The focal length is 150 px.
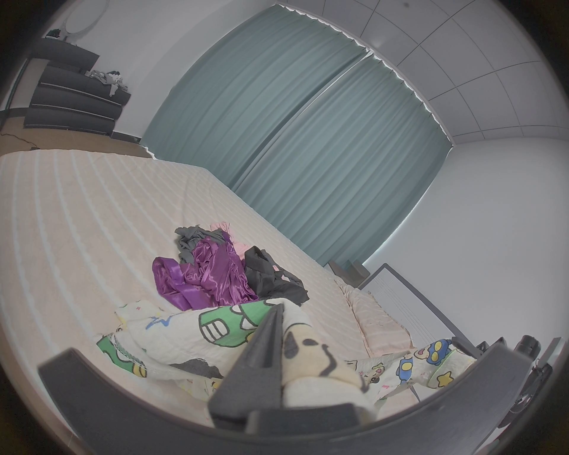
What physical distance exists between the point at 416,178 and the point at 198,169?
2.353 metres

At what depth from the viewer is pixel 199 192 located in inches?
30.96

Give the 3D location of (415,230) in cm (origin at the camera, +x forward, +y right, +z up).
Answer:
(135.4, 144.0, -3.4)

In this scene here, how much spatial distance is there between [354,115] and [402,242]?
4.871ft

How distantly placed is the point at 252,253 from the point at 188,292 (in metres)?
0.232

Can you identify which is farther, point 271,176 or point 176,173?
point 271,176

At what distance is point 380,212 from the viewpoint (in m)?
1.611

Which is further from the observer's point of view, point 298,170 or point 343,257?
point 343,257

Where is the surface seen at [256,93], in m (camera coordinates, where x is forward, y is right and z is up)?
(1.333, -0.304, 1.458)

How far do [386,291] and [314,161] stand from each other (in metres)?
1.460

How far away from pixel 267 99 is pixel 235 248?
1.670 m

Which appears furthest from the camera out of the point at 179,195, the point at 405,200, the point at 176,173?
the point at 405,200

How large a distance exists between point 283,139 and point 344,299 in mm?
1562

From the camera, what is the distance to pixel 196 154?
153.5cm

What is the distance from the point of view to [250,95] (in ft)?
4.399

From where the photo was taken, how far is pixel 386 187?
5.022 ft

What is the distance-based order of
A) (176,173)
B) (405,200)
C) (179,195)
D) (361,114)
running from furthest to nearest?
(405,200) > (361,114) > (176,173) > (179,195)

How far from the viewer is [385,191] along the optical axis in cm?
154.3

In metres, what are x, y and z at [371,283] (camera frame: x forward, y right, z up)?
(1.408, 0.905, -0.587)

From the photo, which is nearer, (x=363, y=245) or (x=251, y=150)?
(x=251, y=150)

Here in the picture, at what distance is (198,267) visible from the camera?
1.102ft

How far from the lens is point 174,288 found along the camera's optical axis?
277 mm

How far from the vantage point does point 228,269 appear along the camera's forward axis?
1.312 feet
